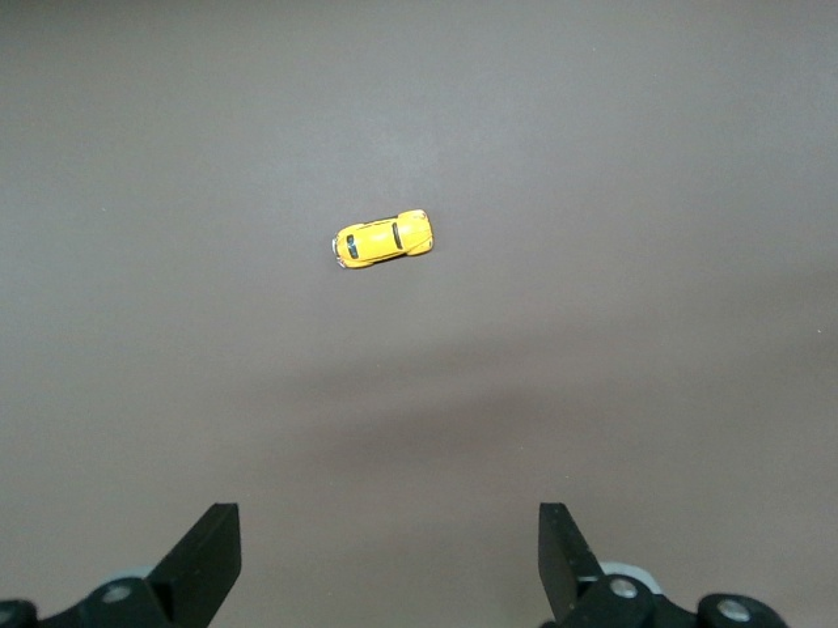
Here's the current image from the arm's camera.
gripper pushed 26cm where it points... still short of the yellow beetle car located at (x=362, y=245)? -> Yes.
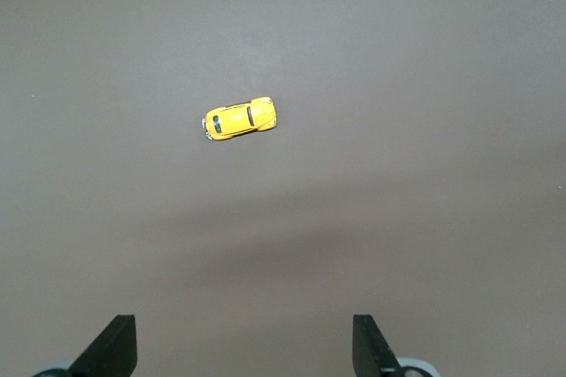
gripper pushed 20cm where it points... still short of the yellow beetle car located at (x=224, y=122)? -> Yes.
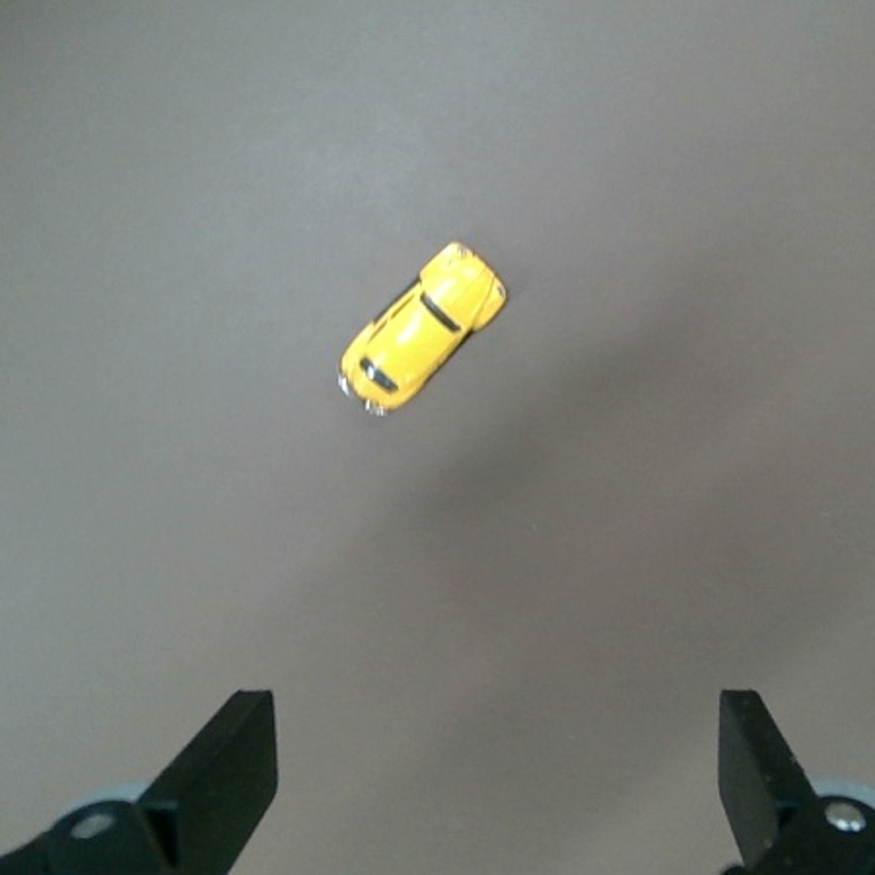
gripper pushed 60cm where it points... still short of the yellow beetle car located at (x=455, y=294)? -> No.
